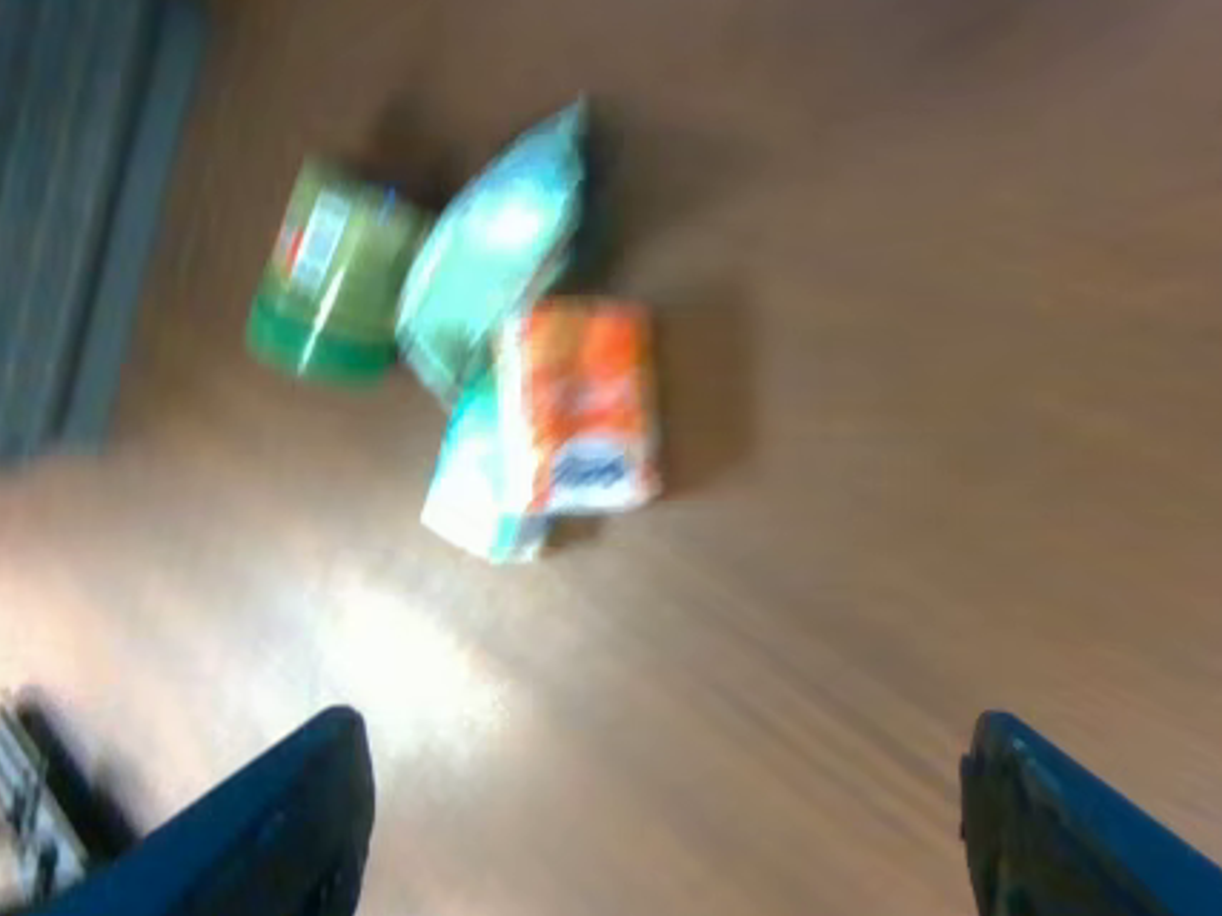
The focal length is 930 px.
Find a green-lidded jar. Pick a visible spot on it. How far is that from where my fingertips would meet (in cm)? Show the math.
Where the fingertips would meet: at (659, 758), depth ≈ 9.5 cm
Green-lidded jar: at (321, 310), depth ≈ 41.4 cm
Forward = object depth - fingertip depth = 41.4 - 9.5 = 31.9 cm
Right of the fingertips ≈ -15.1 cm
Down from the fingertips ≈ -8.3 cm
Distance = √(forward² + right² + down²) = √(31.9² + (-15.1)² + (-8.3)²) = 36.3 cm
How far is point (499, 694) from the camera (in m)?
0.41
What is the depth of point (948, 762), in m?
0.30
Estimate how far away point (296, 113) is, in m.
0.54
